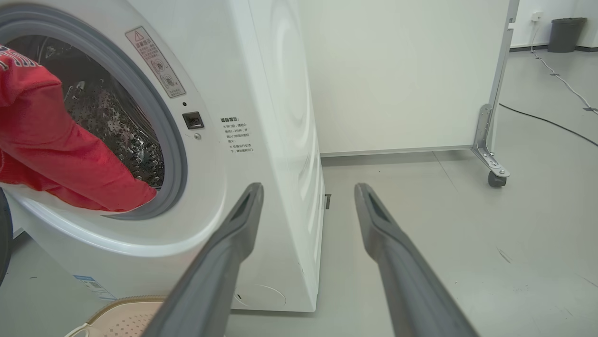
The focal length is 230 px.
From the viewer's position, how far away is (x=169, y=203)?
1.259ft

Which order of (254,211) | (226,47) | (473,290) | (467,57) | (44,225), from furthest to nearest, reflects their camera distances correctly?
(467,57), (473,290), (44,225), (226,47), (254,211)

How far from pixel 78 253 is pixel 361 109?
2.988ft

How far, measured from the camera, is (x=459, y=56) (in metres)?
0.754

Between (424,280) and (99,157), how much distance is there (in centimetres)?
38.3

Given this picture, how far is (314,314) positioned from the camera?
517 mm

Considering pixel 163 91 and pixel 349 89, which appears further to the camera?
pixel 349 89

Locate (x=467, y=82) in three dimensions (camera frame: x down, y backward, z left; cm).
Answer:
(-29.0, -78.5, -56.0)

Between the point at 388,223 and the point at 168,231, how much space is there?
0.449m

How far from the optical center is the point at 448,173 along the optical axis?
0.887 m

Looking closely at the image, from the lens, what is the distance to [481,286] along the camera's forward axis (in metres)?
0.508

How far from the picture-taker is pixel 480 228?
651 millimetres

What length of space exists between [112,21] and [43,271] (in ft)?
3.389

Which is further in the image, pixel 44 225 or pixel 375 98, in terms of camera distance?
pixel 375 98

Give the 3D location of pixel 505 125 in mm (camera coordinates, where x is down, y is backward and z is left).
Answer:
(-214, -1146, -1025)

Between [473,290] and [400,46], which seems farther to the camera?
[400,46]

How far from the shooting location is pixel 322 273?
607 millimetres

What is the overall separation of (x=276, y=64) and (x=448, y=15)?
66.8cm

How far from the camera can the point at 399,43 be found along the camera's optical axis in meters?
0.759

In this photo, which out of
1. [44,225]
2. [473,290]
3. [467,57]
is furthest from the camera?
[467,57]

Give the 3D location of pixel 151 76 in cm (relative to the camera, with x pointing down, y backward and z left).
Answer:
(-11.1, -28.4, 17.9)

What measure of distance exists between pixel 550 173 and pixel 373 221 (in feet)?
3.687

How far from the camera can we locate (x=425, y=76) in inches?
31.30
